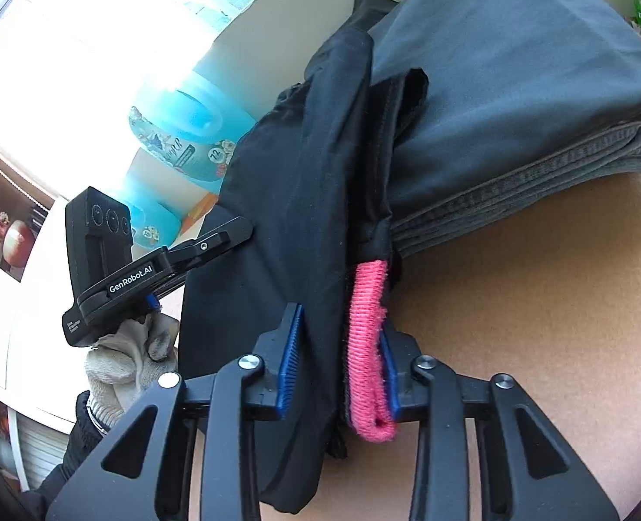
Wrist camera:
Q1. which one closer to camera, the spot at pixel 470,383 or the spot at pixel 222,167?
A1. The spot at pixel 470,383.

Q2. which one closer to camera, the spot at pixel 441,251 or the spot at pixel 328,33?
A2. The spot at pixel 441,251.

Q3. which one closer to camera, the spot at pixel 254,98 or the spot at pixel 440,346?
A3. The spot at pixel 440,346.

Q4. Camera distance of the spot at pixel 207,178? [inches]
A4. 14.5in.

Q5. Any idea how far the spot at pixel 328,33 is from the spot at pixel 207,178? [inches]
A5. 10.6in.

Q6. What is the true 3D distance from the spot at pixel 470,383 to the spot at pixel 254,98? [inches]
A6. 15.2in.

